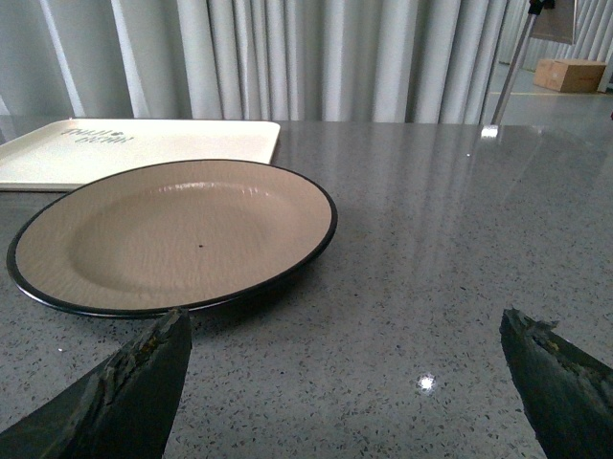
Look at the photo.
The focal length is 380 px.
Input: How much does the wrist need to advance for the fingertips to be even with the plate located at (192, 234)?
A) 7.5 inches
B) 13.8 inches
Output: A)
Input: Please say if the plate located at (192, 234) is on the left or right of the tool.
A) right
B) left
Output: B)
